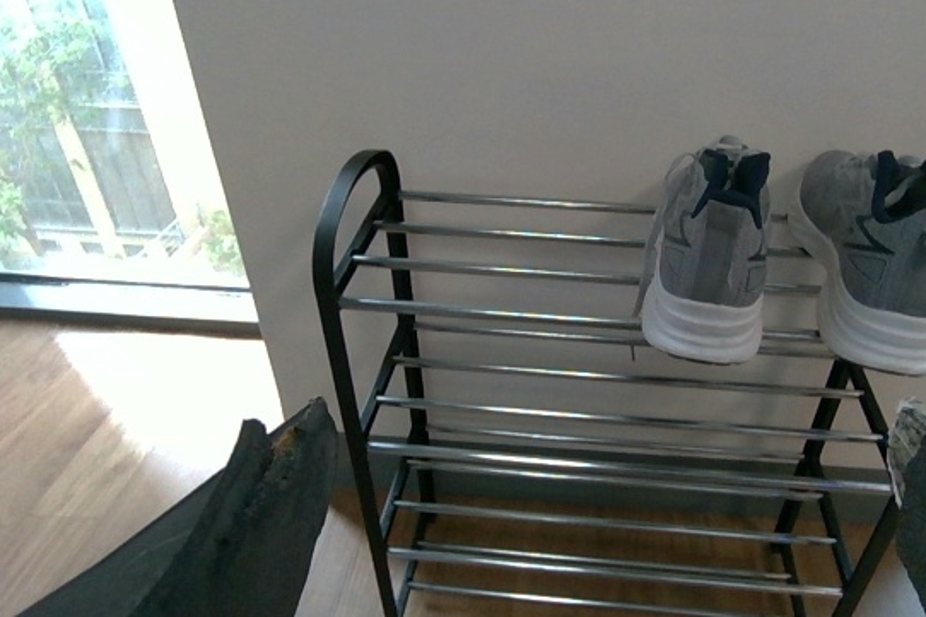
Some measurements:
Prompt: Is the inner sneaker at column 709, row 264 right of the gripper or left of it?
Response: Right.

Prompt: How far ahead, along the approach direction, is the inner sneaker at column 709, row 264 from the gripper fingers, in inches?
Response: Approximately 12 inches.

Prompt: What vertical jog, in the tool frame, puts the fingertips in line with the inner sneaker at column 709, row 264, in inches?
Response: Down 6 inches.

